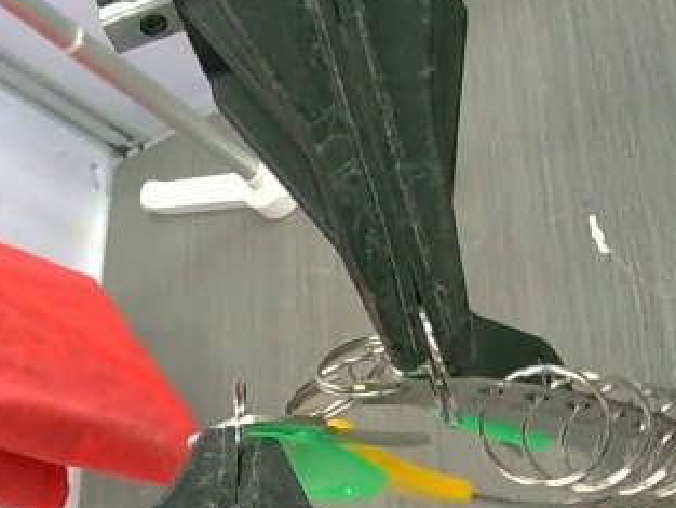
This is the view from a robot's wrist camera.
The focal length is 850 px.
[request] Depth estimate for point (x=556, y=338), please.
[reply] Roughly 23.3in.
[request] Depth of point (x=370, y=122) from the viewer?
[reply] Its depth is about 4.9in.
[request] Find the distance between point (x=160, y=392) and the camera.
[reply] 22.6in.
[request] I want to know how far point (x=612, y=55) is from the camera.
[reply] 25.8in, roughly.
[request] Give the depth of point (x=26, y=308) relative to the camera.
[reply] 22.0in.
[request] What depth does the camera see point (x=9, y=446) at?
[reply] Approximately 16.2in.
